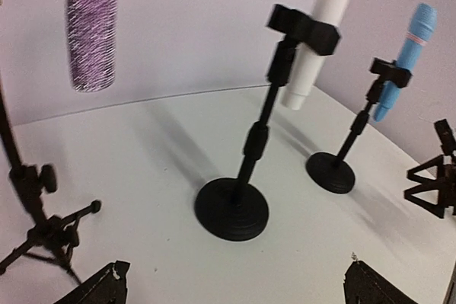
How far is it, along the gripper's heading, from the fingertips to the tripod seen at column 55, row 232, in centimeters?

about 7.6 cm

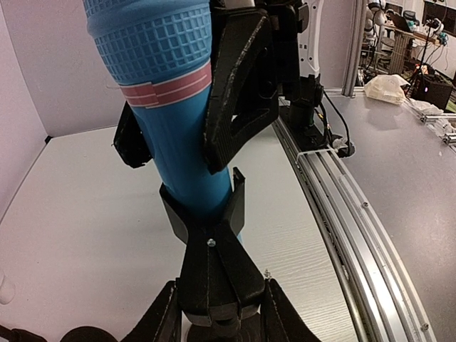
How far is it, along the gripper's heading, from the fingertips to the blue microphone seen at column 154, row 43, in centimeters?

about 1.1 cm

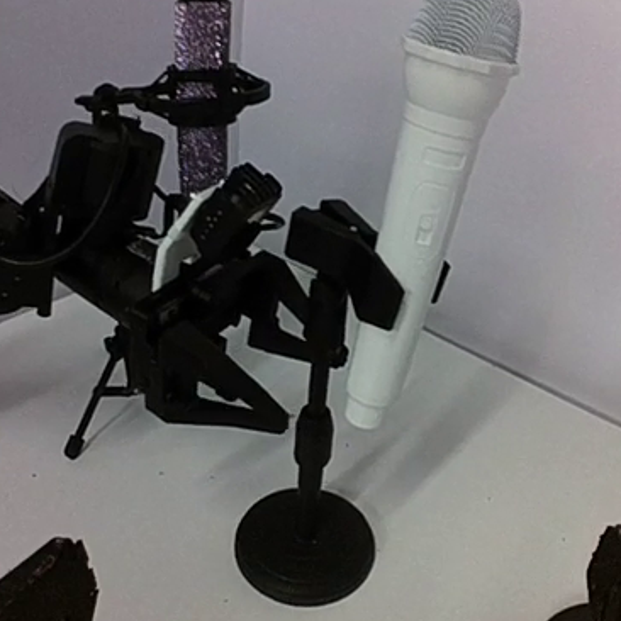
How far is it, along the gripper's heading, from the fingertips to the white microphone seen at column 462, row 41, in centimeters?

about 16.2 cm

